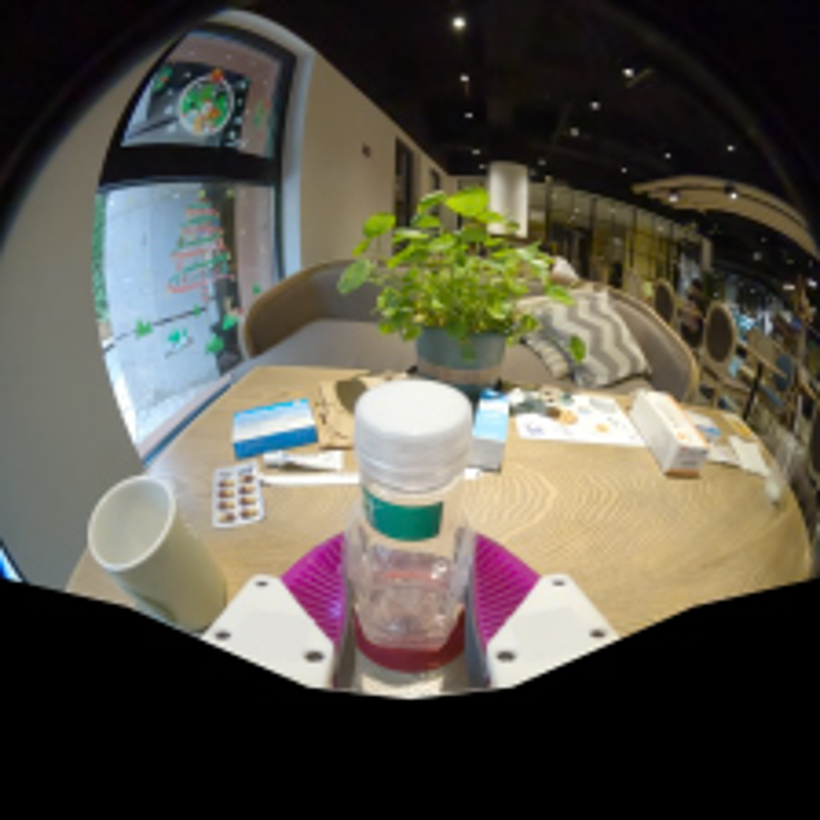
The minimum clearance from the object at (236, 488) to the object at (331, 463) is 1.2 centimetres.
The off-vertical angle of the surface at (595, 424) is 89°.
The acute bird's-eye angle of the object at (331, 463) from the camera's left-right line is 2°.
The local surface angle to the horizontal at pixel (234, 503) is 2°.
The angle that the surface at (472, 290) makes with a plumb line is 30°.
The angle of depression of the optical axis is 31°.
